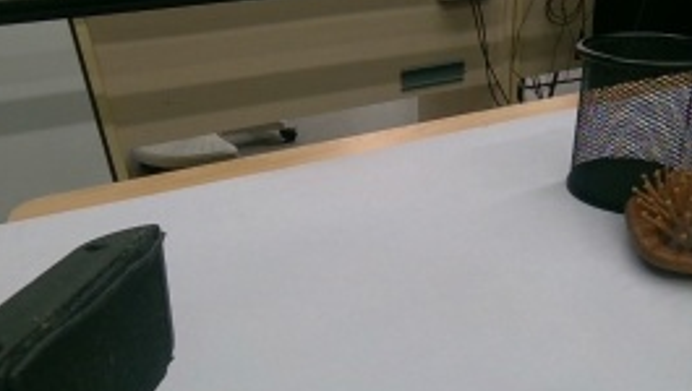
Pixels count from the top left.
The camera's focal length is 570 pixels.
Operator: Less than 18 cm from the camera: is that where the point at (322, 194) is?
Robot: no
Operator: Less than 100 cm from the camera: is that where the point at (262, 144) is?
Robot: no
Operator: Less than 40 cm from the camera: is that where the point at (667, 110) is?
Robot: yes
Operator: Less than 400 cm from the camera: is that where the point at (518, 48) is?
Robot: yes
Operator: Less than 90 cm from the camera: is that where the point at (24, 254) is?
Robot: yes
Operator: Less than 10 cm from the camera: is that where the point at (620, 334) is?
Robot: no
